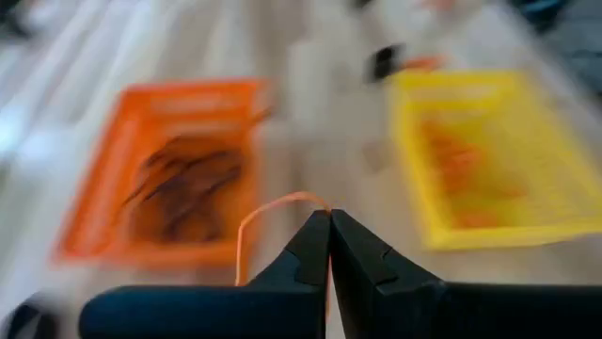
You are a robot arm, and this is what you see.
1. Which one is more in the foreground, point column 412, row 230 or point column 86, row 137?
Point column 412, row 230.
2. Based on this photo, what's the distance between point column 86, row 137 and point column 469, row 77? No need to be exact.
37 cm.
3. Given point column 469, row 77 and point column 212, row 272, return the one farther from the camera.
Point column 469, row 77.
